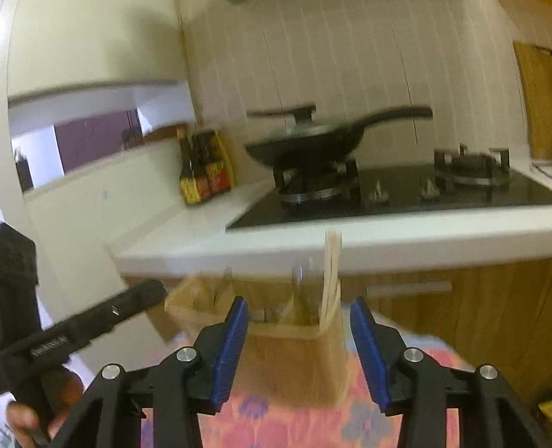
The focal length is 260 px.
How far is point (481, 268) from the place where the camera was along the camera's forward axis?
1.063 ft

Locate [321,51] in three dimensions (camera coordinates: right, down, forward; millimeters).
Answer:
(146, -618, 781)

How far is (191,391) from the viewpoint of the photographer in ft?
0.214

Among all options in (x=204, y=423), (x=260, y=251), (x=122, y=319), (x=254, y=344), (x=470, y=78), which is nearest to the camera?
(x=122, y=319)

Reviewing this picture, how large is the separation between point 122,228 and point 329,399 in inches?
27.16

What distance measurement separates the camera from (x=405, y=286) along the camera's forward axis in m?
0.384

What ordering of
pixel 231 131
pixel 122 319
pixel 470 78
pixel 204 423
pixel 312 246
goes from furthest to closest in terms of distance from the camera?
pixel 231 131 > pixel 470 78 > pixel 312 246 > pixel 204 423 > pixel 122 319

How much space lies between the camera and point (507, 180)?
435 mm

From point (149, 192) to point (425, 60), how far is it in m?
1.022

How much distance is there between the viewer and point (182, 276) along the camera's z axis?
1.767ft

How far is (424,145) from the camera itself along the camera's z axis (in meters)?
0.789

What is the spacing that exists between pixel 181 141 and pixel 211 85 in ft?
1.047

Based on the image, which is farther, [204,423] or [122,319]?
[204,423]

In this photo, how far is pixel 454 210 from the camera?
381 millimetres

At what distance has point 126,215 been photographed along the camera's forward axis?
2.267 feet

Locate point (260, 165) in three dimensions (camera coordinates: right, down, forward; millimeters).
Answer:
(-63, -232, 1036)

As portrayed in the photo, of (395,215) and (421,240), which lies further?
(395,215)

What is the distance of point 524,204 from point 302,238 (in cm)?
42.8

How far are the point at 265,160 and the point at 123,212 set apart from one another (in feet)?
1.443

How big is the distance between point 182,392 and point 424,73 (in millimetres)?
994

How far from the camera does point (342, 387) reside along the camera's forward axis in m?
0.253

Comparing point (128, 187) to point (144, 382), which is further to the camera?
point (128, 187)

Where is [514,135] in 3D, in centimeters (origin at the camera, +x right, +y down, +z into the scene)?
(85.3, -34.8, 62.3)
